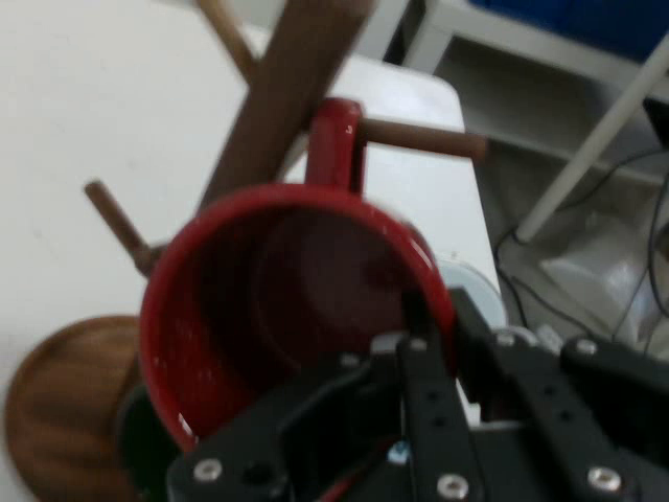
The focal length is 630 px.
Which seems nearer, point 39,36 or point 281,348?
point 281,348

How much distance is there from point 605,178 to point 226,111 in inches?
41.78

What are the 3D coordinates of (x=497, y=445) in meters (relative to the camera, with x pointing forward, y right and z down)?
(0.118, 0.030, 0.036)

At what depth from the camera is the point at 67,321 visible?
431mm

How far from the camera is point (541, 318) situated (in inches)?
53.09

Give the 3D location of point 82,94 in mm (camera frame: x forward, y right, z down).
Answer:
(566, -225, -138)

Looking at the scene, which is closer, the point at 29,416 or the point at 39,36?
the point at 29,416

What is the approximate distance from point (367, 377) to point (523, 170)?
1.63 m

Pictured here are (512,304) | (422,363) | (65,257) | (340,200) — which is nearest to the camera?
(422,363)

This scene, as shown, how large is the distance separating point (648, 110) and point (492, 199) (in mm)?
678

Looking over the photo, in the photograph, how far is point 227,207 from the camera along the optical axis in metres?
0.18

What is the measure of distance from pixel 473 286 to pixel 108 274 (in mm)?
270

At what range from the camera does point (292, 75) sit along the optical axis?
8.04 inches

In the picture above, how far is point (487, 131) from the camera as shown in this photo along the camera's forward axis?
1.33 meters

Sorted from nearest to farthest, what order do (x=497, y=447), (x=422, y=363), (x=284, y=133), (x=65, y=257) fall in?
(x=497, y=447), (x=422, y=363), (x=284, y=133), (x=65, y=257)

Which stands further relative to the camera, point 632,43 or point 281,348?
point 632,43

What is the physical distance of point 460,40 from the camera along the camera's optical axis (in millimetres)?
1522

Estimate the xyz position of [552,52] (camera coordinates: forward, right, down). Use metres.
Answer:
(1.195, 0.407, -0.370)

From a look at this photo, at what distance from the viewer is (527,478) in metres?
0.11

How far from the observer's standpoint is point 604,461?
102 millimetres

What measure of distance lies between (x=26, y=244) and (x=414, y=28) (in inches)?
46.38

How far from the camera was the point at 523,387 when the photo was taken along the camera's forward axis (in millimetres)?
128
